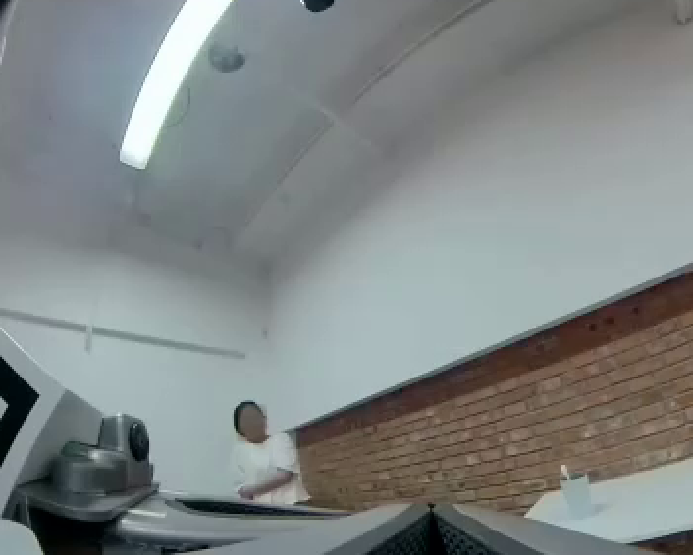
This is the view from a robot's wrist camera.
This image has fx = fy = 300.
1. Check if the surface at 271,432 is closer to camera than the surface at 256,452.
No
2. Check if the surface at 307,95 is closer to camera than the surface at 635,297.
No
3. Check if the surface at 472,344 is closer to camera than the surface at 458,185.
Yes
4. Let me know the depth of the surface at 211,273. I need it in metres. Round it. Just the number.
2.8
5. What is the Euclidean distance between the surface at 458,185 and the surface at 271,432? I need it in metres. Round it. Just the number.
2.3
